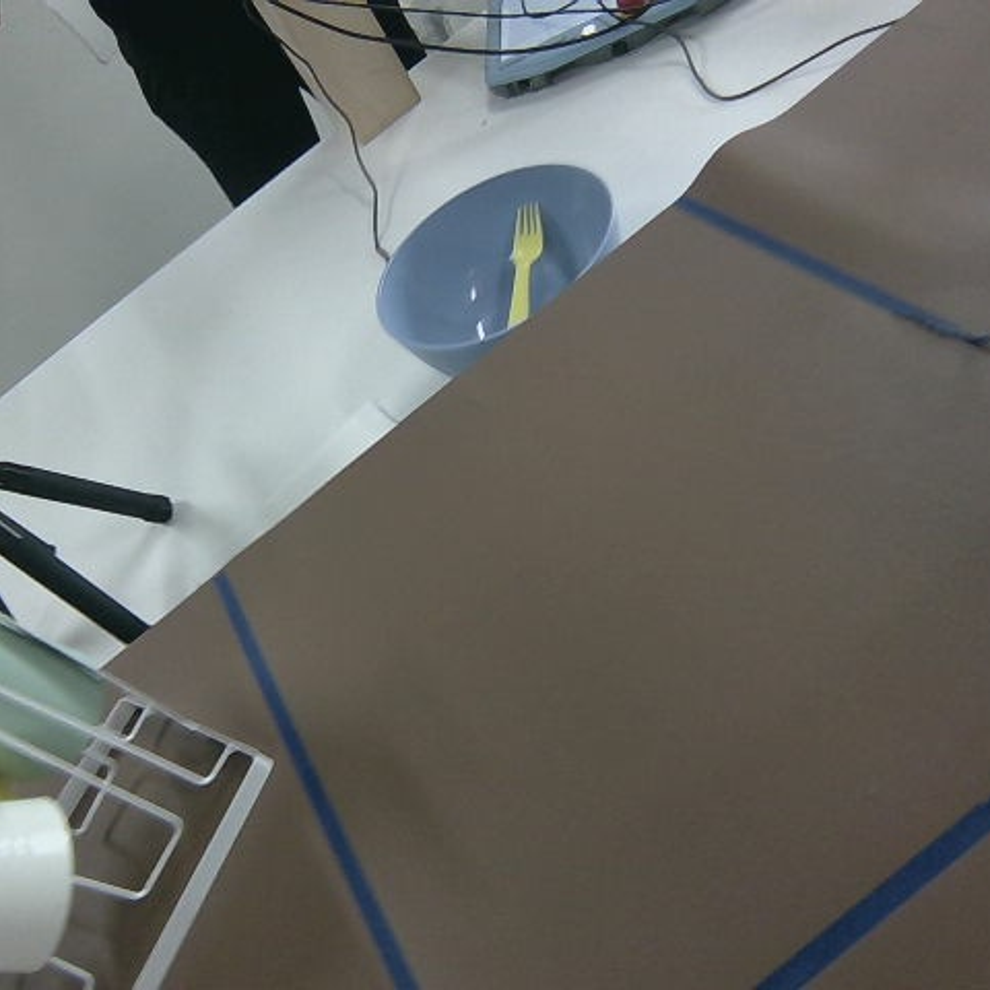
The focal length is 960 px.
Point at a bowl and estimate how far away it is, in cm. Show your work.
Position in the image: (444, 289)
Endpoints: (394, 337), (591, 174)
Span in the image = √((591 − 394)² + (337 − 174)²) = 256 px
Physical span ≈ 19.1 cm
Depth = focal length × physical span / span in the image = 960 × 19.1 / 256 = 71.6 cm
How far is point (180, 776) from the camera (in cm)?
52.8
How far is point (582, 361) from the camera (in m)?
0.586
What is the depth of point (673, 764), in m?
0.416
